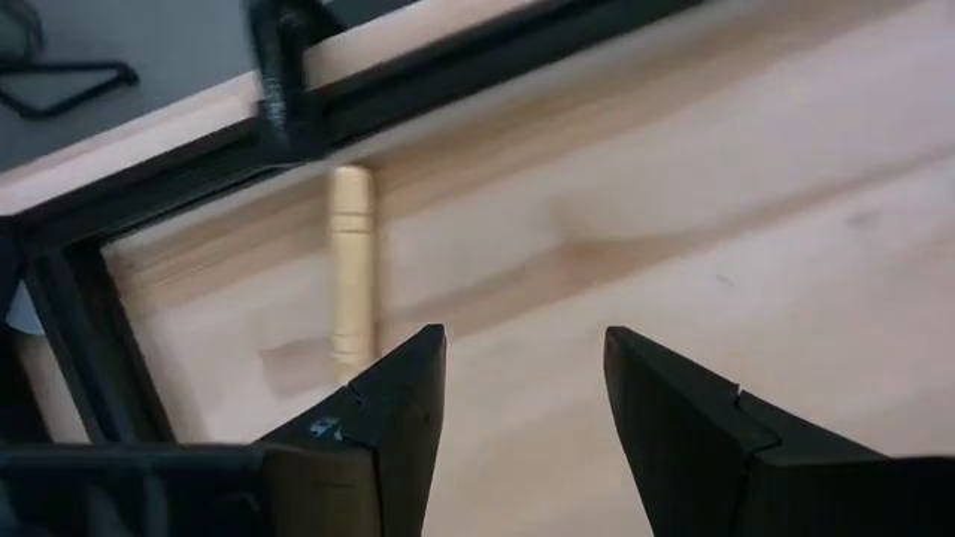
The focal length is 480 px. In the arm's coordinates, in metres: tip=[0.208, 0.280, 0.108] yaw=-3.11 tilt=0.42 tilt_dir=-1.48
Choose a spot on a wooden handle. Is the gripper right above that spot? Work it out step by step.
Wooden handle: at (352, 193)
Going straight down, the gripper lands at: (511, 332)
Error right in the picture: about -0.066 m
Error up in the picture: about 0.059 m
Picture right, in the arm's axes = (cos(yaw), sin(yaw)) = (cos(-3.11), sin(-3.11)) = (-1.000, -0.032)
Picture up, in the arm's axes = (-sin(yaw), cos(yaw)) = (0.032, -1.000)
Move = error right * picture right + error up * picture up = -0.066 * (-1.000, -0.032) + 0.059 * (0.032, -1.000) = (0.068, -0.057) m
Goal = tip + move = (0.208, 0.280) + (0.068, -0.057) = (0.276, 0.223) m
Distance to move = sqrt(0.068^2 + (-0.057)^2) = 0.089 m
Lined up (within 0.02 m)? 0.089 >= 0.02, so no
